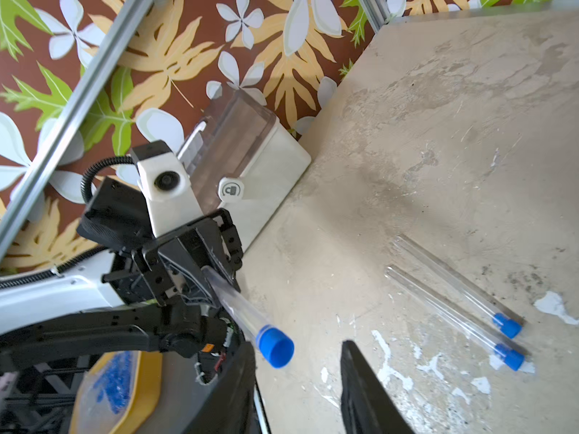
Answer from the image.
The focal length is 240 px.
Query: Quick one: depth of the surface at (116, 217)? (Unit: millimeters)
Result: 278 millimeters.
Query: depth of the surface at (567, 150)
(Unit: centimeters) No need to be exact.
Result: 26 centimeters.
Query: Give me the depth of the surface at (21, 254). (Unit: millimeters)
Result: 568 millimeters.
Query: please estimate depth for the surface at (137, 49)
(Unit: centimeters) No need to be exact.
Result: 49 centimeters.
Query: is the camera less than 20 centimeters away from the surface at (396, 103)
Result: No.
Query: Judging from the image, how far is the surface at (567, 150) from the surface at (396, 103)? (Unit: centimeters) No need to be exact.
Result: 27 centimeters.
